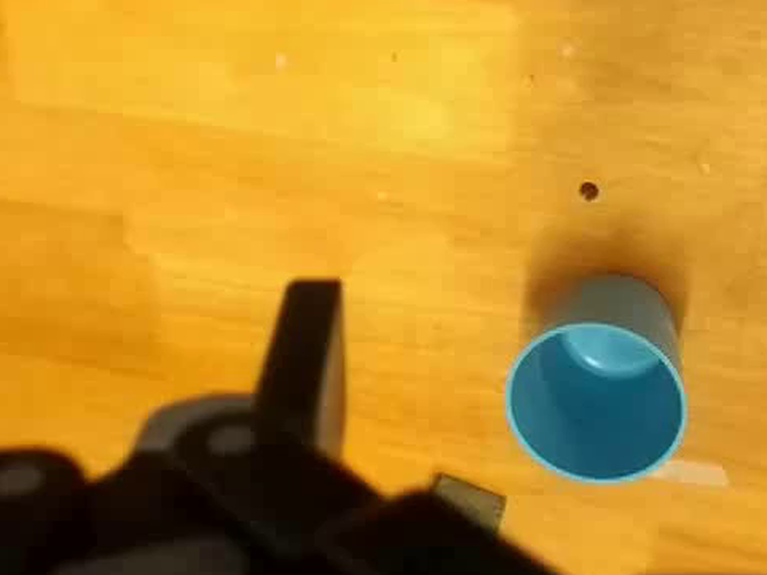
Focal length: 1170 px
Looking at the picture, what's the actual width of the light-blue cup at pixel (592, 384)? No need to be exact. Tell me briefly.
Answer:
It's about 0.08 meters across.
How far from the camera would you say the light-blue cup at pixel (592, 384) is? No need to be exact. Tell me briefly.
Answer:
That's 0.58 meters.
